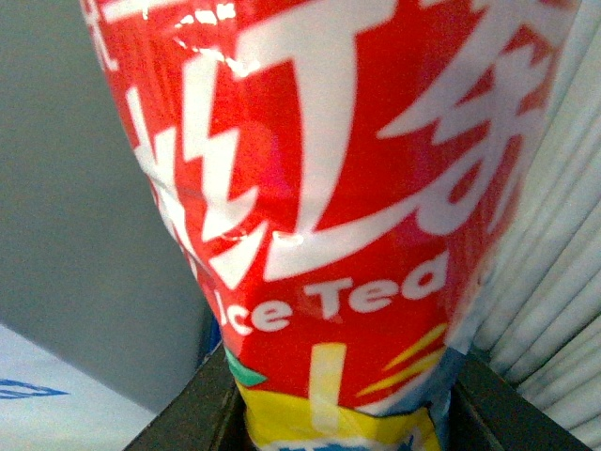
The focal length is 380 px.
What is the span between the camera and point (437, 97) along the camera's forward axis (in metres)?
0.047

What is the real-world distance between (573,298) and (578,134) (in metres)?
0.163

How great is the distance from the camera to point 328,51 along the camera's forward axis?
0.143 feet

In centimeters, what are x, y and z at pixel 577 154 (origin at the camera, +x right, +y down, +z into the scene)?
(26.1, -7.1, 35.0)

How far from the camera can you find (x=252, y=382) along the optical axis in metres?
0.066

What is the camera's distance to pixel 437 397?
6.8 cm

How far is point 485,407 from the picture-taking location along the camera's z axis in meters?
0.064

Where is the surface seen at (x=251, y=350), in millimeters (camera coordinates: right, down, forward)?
(-8, 20, 63)

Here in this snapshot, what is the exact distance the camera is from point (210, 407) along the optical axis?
0.208ft

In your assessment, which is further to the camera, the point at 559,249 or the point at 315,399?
the point at 559,249

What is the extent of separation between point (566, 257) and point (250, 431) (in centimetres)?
41.1

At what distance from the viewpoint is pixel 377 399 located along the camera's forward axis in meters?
0.062

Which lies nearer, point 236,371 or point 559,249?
point 236,371

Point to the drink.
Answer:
(320, 188)

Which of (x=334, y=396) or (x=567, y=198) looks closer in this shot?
(x=334, y=396)

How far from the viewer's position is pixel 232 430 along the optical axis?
2.60 inches

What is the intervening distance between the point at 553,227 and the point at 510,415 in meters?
0.400
